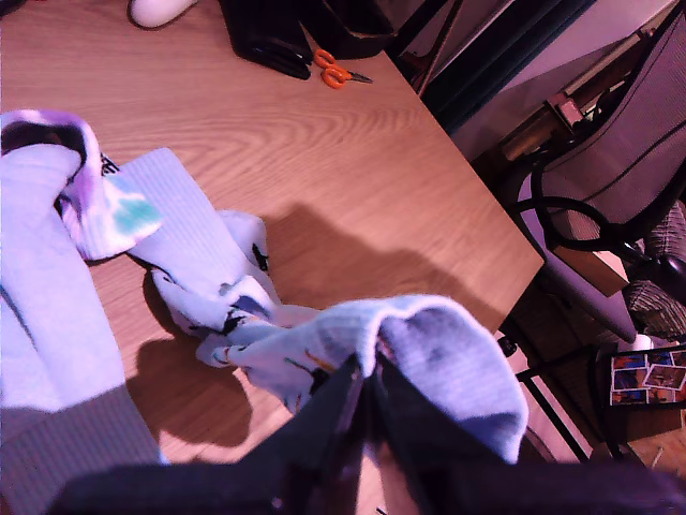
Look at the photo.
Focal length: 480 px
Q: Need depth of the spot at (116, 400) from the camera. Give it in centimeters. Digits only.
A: 25.2
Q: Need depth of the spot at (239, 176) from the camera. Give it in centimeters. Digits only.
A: 39.4
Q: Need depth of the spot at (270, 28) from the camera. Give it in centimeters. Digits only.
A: 48.4
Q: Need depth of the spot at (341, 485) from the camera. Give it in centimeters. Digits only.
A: 9.4
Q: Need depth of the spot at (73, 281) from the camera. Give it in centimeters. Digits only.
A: 24.3
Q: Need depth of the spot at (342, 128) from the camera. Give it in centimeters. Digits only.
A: 52.4
